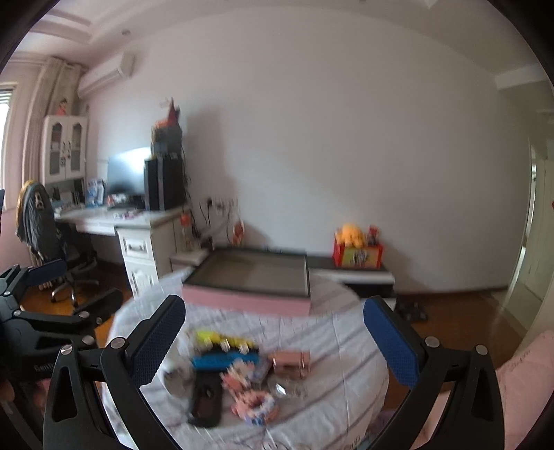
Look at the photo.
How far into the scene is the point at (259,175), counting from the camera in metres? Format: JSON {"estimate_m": 1.47}
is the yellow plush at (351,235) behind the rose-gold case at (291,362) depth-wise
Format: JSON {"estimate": true}
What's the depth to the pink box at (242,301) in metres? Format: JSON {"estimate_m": 0.43}
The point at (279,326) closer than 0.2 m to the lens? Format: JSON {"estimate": false}
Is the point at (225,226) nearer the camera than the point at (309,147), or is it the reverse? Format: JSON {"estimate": "point at (309,147)"}
